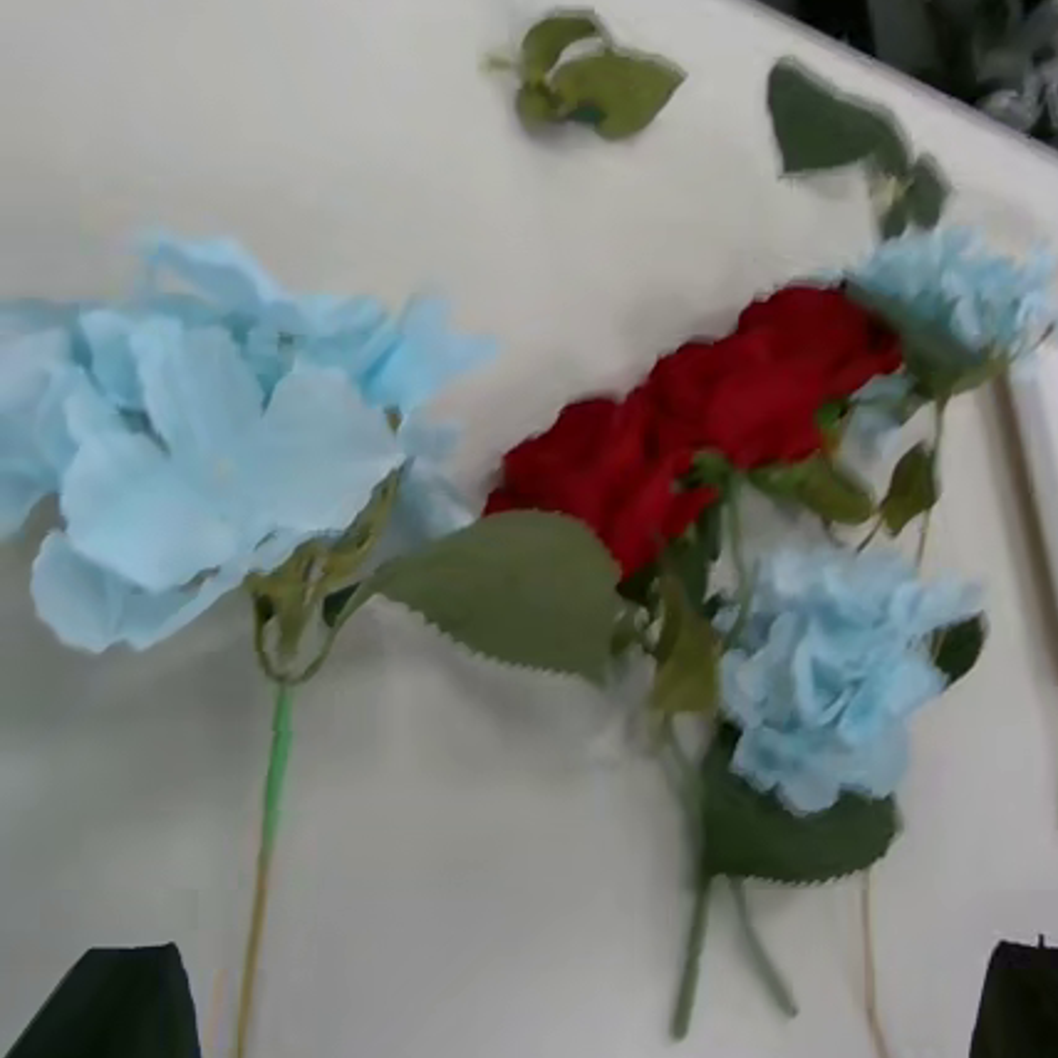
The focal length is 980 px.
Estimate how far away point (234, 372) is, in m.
0.196
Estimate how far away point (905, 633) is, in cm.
44.5
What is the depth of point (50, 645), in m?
0.267
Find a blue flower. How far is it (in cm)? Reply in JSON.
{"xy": [823, 677], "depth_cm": 42.3}
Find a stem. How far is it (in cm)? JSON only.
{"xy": [283, 732], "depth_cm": 29.9}
